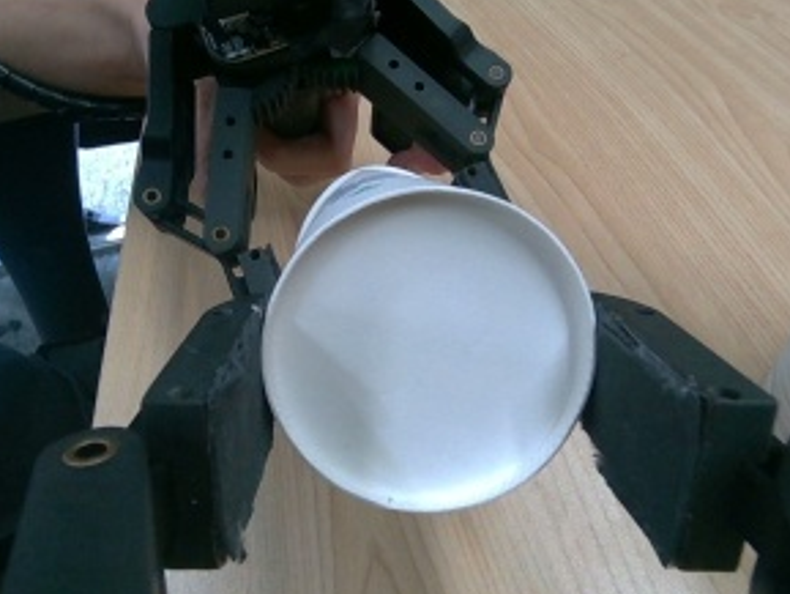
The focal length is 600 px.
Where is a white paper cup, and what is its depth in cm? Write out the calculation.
Location: (427, 338)
Endpoints: (279, 281), (578, 414)
Apparent size = sqrt((578 - 279)**2 + (414 - 281)**2) = 327 px
Real size ~ 5.0 cm
Distance from the camera = focal length * real size / apparent size = 600 * 5.0 / 327 = 9.2 cm
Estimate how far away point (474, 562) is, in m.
0.18
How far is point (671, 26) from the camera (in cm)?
38.2
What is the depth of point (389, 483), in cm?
9.1
